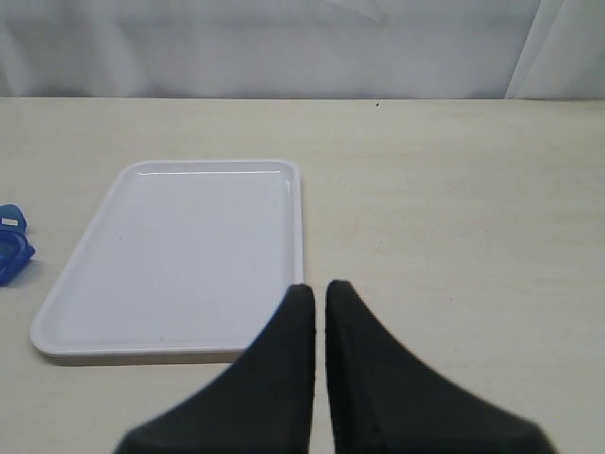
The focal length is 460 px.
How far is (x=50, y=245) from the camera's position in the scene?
436 mm

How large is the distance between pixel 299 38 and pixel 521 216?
385 mm

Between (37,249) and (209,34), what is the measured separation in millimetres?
380

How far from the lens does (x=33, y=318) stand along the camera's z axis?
36.7cm

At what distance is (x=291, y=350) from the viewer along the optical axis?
3.23 inches

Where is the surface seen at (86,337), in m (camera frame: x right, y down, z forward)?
(-0.160, 0.096, 0.350)

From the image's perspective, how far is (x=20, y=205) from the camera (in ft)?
1.589

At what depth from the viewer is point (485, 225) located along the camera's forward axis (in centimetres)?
46.5

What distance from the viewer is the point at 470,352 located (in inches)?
13.49

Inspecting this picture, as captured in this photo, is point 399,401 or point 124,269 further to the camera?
point 124,269

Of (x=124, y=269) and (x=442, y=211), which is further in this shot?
(x=442, y=211)

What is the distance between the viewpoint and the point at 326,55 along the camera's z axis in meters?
0.680

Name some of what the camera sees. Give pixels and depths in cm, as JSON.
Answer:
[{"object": "tray", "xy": [179, 246], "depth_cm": 43.5}]

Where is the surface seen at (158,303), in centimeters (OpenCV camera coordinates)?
(-11.6, 7.7, 37.8)

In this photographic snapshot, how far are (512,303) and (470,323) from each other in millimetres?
45

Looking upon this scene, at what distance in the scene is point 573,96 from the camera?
72.0 cm

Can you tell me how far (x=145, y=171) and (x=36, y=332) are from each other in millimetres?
231
